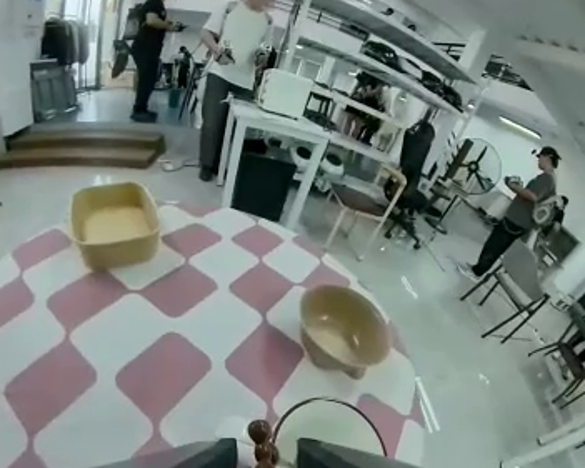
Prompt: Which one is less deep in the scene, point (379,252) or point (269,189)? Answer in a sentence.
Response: That's point (269,189).

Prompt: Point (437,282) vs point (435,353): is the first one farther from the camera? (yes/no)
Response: yes

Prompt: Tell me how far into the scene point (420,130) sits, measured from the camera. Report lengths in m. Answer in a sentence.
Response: The depth is 2.27 meters.

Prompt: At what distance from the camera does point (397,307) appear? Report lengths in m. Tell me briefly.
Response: Maybe 1.74 meters.

